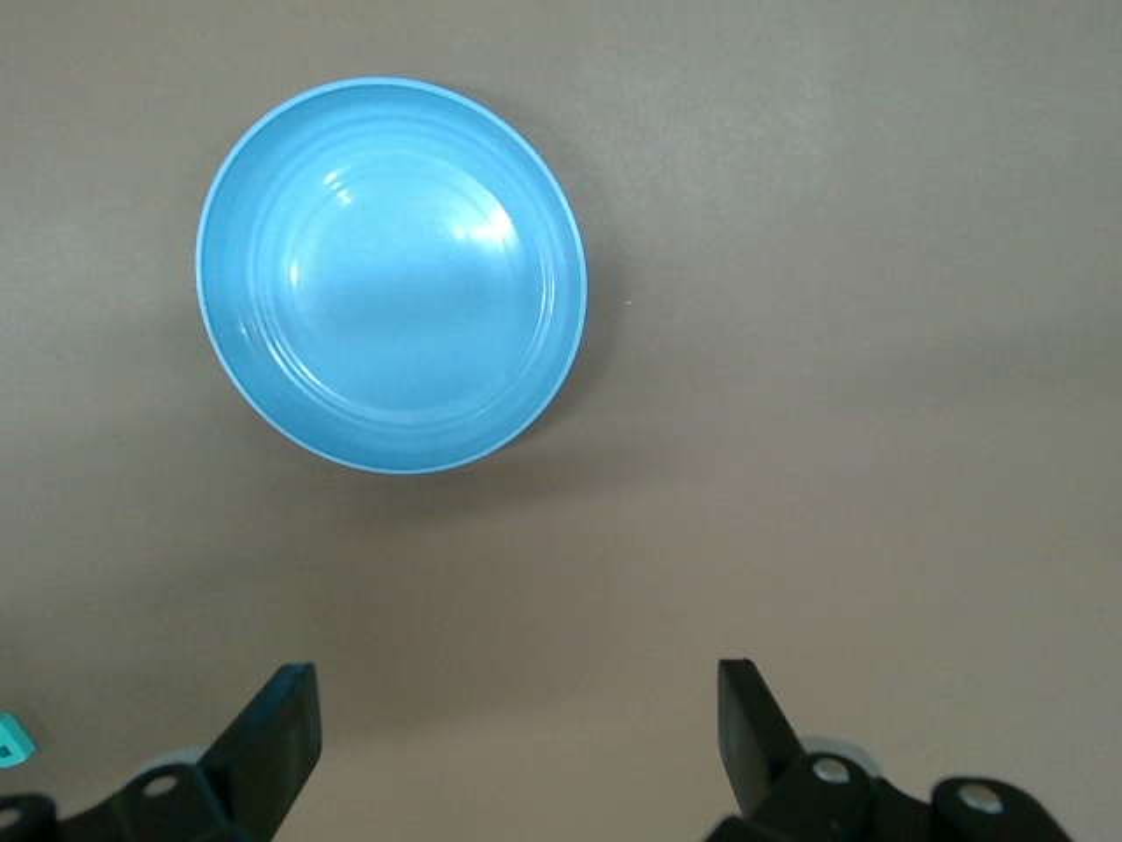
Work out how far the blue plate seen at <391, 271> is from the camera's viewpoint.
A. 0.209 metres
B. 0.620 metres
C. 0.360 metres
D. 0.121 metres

C. 0.360 metres

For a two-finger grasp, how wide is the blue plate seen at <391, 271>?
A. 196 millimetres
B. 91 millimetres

A. 196 millimetres

